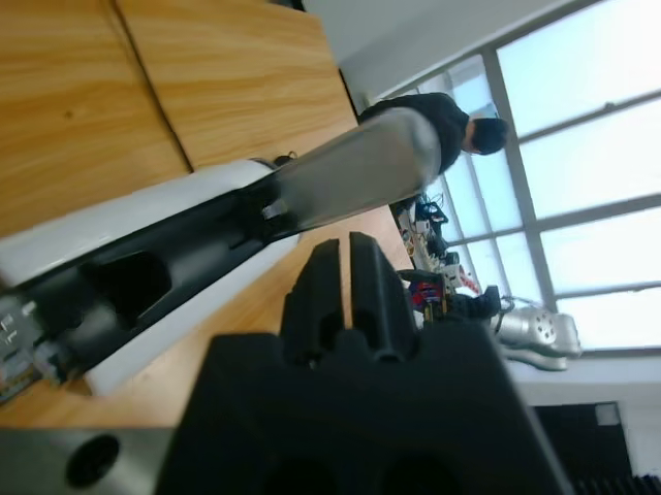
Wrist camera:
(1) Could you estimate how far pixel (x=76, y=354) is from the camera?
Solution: Close to 14.2 centimeters.
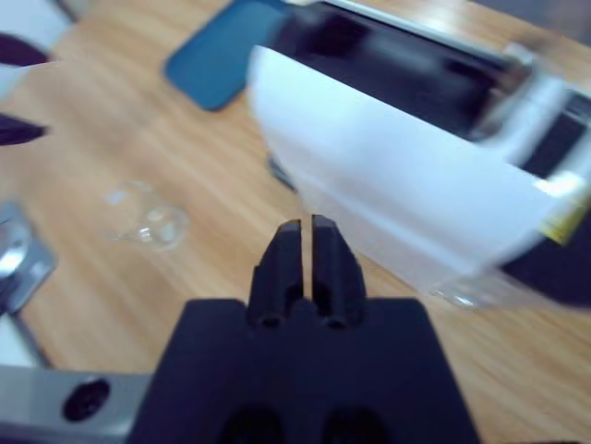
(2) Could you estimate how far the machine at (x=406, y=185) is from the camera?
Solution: Close to 15.3 centimeters.
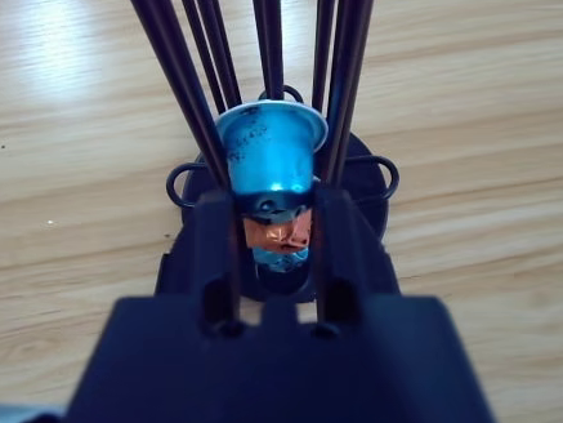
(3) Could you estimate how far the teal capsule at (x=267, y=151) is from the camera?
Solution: Close to 10.4 centimeters.
